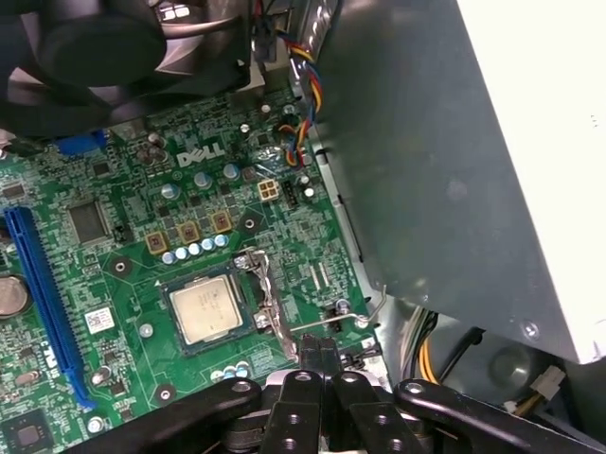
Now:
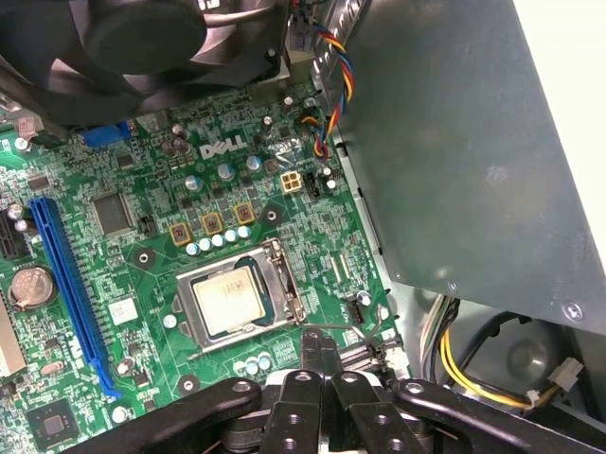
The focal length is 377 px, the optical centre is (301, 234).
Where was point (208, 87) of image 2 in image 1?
[179, 96]
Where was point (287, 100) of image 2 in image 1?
[264, 108]
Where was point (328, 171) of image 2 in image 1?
[306, 179]
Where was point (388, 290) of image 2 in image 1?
[368, 299]
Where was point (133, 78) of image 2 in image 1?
[100, 90]
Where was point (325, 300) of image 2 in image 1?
[303, 308]
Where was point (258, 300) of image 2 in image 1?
[235, 309]
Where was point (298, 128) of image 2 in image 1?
[277, 135]
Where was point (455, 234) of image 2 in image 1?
[425, 246]
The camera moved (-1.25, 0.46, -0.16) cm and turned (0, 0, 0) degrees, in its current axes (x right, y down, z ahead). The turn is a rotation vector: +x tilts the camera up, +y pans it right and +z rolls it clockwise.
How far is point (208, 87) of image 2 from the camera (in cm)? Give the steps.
In image 1: (179, 96)
Lens distortion: small
Corrected for the turn = (179, 96) rotated by (0, 0, 0) degrees = (179, 96)
Disparity in x = 179 - 208 = -29 px
Pixels from centre = 179 - 301 = -122 px
Depth = (focal length * move right - pixels from centre * move ahead) / disparity = (377 * (-1.25) - (-122) * (-0.16)) / (-29) = (-471.25 - 19.52) / (-29) = -490.77 / (-29) = 16.9 cm
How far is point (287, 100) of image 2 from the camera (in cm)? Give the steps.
In image 1: (264, 108)
Lens distortion: small
Corrected for the turn = (264, 108) rotated by (0, 0, 0) degrees = (264, 108)
Disparity in x = 264 - 287 = -23 px
Pixels from centre = 264 - 301 = -37 px
Depth = (focal length * move right - pixels from centre * move ahead) / disparity = (377 * (-1.25) - (-37) * (-0.16)) / (-23) = (-471.25 - 5.92) / (-23) = -477.17 / (-23) = 20.7 cm
